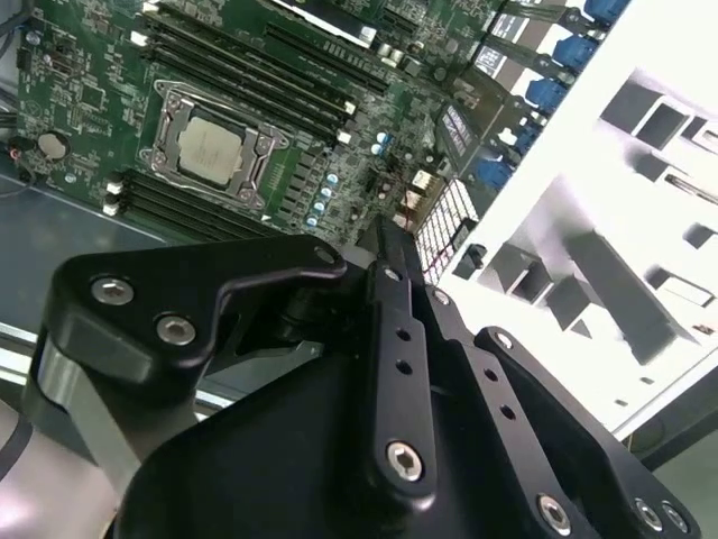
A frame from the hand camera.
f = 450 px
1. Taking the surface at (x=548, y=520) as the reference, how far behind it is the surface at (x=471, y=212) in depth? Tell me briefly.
The depth of the surface at (x=471, y=212) exceeds that of the surface at (x=548, y=520) by 18.6 centimeters.
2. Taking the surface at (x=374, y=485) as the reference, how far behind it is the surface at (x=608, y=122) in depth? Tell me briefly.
The depth of the surface at (x=608, y=122) exceeds that of the surface at (x=374, y=485) by 27.1 centimeters.
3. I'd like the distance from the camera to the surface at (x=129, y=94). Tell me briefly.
The surface at (x=129, y=94) appears at a camera distance of 32.1 centimeters.
